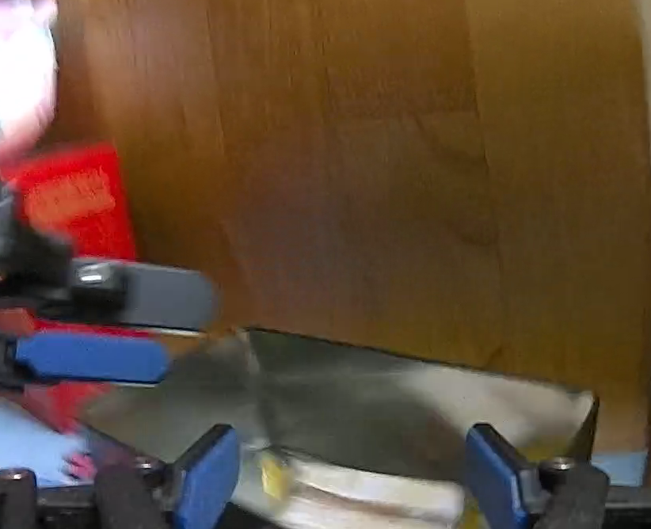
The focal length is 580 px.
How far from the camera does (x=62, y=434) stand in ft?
1.11

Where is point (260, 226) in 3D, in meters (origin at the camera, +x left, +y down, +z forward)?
(0.044, -0.026, 0.400)

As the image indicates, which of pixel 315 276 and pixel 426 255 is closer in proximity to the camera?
pixel 426 255

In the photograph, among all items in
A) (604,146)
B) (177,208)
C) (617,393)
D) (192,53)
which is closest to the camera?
(604,146)

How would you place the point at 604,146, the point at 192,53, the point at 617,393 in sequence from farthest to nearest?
the point at 192,53 > the point at 617,393 > the point at 604,146

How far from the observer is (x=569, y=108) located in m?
0.27

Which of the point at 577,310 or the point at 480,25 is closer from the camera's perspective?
the point at 480,25

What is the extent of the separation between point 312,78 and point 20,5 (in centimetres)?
25.9

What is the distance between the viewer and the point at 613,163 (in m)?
0.27

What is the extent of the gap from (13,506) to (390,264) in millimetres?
304

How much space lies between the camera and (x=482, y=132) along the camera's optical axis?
0.29m

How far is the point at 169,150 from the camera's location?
420mm

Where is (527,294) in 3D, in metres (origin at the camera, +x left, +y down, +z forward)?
(-0.115, 0.016, 0.322)

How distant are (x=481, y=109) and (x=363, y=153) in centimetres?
7.7

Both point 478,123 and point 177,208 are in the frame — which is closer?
point 478,123

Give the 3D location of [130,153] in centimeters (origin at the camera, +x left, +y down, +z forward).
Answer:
(15.6, -8.9, 44.4)

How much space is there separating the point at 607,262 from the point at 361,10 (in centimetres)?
19.2

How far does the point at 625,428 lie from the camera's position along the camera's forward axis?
28.5 centimetres

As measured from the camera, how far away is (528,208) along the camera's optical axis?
302 mm

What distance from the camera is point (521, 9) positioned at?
10.05 inches

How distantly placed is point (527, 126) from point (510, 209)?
0.159ft

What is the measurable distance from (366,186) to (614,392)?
19.2 centimetres

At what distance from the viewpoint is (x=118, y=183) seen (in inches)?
15.98
